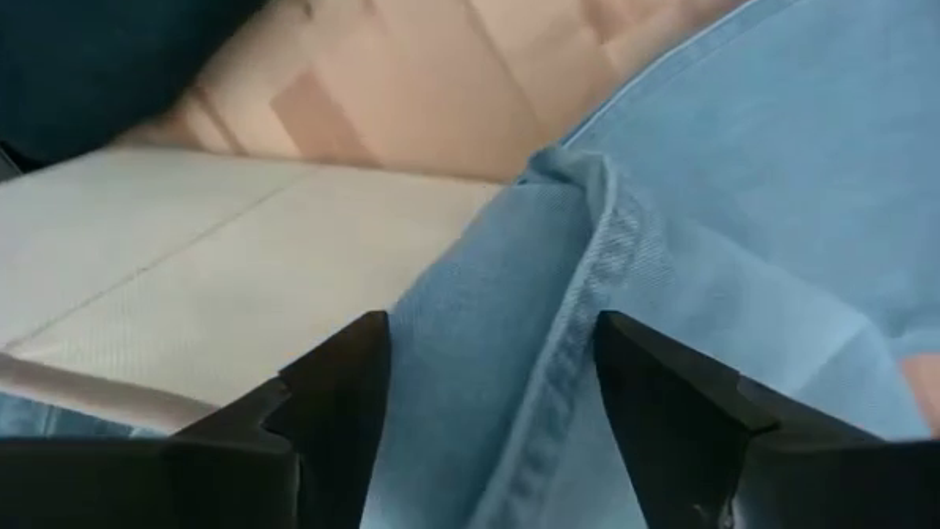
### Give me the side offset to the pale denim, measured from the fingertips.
11.1 centimeters right

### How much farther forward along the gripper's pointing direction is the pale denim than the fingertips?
11.4 centimeters

